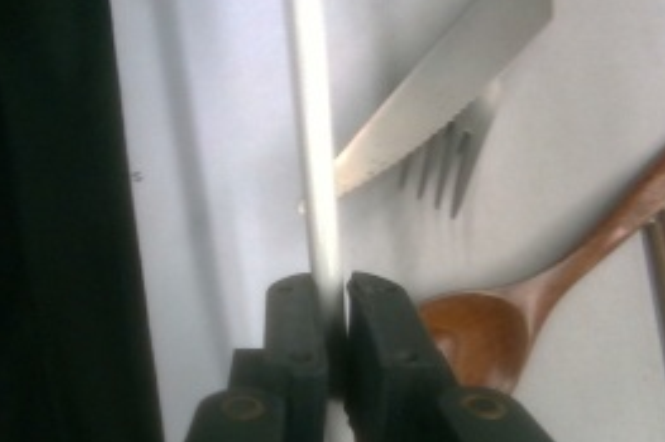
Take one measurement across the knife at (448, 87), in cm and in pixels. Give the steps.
True size: about 1.7 cm
Opposite edges: (420, 61), (465, 104)
Size in the image = sqrt((465 - 420)^2 + (104 - 61)^2) = 62 px
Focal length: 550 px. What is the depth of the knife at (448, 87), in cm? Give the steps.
Distance from the camera = focal length * true size / size in the image = 550 * 1.7 / 62 = 15.1 cm
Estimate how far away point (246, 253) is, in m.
0.164
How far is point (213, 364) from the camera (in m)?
0.162
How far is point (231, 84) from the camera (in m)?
0.163
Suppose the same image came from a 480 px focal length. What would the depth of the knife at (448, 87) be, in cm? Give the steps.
Distance from the camera = focal length * true size / size in the image = 480 * 1.7 / 62 = 13.2 cm
